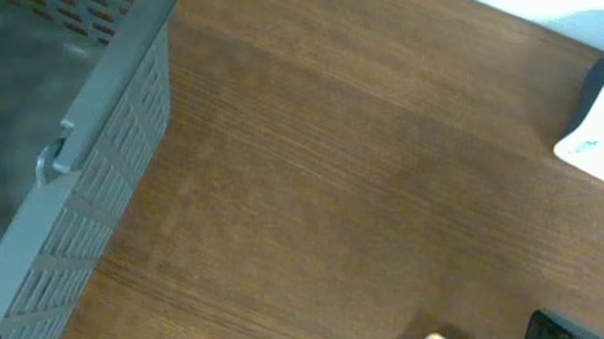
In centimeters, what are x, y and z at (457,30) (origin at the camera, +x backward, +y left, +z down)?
(-57.9, -16.7, -15.1)

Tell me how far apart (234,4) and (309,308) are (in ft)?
1.065

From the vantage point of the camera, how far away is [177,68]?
0.537 metres

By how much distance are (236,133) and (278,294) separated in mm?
162

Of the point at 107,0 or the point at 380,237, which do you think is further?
the point at 380,237

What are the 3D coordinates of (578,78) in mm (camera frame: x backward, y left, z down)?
(-579, -294, -97)

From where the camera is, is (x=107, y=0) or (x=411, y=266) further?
(x=411, y=266)

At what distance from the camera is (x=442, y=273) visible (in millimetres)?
514

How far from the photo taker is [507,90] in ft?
1.862

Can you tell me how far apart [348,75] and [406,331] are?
0.259 metres

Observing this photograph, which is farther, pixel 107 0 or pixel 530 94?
pixel 530 94

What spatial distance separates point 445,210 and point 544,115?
5.96 inches

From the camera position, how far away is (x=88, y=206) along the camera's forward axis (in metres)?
0.321

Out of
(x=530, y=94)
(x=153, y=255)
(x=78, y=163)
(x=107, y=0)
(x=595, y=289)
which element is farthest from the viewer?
(x=530, y=94)

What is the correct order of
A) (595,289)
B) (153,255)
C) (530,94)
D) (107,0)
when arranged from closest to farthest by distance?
(107,0) → (153,255) → (595,289) → (530,94)

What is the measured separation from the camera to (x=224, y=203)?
20.02 inches

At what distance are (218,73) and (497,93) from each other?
29.3 cm

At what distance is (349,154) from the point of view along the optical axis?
53.3 cm

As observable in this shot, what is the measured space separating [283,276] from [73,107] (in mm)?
309

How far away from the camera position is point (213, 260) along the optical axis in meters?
0.495

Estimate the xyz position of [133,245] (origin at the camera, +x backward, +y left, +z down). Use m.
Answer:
(-0.490, 0.159, 0.072)

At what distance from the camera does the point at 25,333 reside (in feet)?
1.000

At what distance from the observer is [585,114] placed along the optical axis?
20.21 inches
